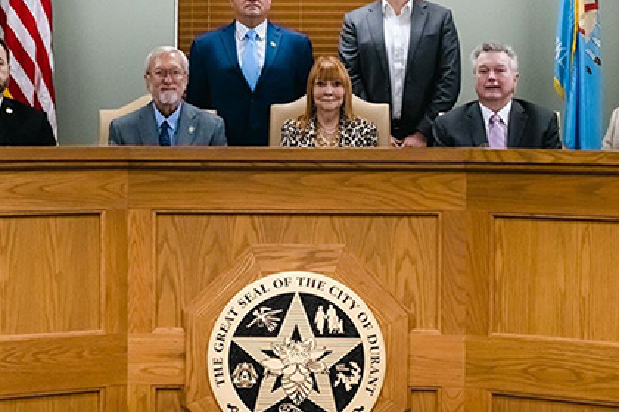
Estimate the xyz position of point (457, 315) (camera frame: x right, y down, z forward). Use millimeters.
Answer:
(387, 287, 3109)

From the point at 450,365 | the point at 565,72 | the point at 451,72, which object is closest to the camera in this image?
the point at 450,365

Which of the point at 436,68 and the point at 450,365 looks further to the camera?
the point at 436,68

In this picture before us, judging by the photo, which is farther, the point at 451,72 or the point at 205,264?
the point at 451,72

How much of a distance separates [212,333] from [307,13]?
137 inches

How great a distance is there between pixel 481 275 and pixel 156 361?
88 centimetres

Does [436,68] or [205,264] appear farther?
[436,68]

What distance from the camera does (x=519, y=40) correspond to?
6251 millimetres

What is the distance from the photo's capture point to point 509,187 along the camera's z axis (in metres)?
3.08

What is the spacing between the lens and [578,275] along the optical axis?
9.91ft

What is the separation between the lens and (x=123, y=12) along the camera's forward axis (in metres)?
6.30

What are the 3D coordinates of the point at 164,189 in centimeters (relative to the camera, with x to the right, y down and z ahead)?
(-38, -4, 314)

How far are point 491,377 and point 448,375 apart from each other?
11cm

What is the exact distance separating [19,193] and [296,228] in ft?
2.35

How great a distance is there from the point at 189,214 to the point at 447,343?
0.76 m

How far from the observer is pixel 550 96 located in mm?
6265

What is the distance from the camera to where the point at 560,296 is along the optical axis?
120 inches

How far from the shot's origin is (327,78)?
423 centimetres

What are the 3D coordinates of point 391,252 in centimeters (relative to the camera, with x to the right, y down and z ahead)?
(21, 12, 312)

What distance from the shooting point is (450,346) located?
3109 mm

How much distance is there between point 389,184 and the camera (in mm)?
3119

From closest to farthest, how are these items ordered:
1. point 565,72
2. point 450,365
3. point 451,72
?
1. point 450,365
2. point 451,72
3. point 565,72

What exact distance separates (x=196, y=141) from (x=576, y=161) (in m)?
1.64
